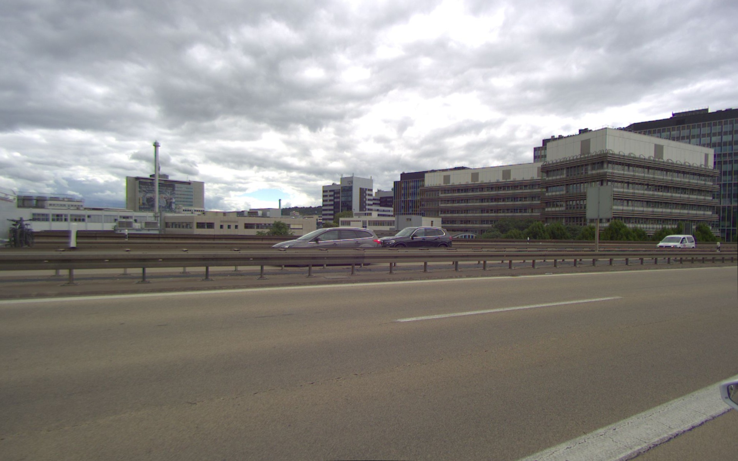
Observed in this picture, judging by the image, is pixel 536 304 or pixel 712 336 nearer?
pixel 712 336

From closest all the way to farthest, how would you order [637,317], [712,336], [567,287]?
1. [712,336]
2. [637,317]
3. [567,287]

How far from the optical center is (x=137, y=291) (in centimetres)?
746

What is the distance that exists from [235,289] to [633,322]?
7459 mm

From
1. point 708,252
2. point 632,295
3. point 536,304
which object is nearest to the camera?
point 536,304

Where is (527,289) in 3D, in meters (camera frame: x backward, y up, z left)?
(-9.34, -1.33, -3.83)

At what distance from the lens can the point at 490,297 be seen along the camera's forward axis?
802cm

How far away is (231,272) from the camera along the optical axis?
9.99m

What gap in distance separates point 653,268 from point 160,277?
714 inches

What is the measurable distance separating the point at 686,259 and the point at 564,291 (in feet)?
56.6

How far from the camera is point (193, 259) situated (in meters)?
8.82

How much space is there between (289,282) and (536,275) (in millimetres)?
7875

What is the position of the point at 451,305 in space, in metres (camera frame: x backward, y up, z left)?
(-7.15, -1.31, -1.51)

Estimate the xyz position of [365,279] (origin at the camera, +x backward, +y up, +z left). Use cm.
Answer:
(-1010, -118, 17)

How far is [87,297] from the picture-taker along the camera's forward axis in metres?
6.78

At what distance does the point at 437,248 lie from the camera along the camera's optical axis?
14624mm

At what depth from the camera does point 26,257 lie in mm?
7419

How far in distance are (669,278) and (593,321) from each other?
28.2 ft

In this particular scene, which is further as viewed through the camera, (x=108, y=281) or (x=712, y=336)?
(x=108, y=281)

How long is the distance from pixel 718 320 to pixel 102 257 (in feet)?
38.8

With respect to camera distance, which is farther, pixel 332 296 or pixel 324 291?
pixel 324 291

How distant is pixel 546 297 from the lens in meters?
8.25

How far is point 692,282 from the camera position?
11.5m
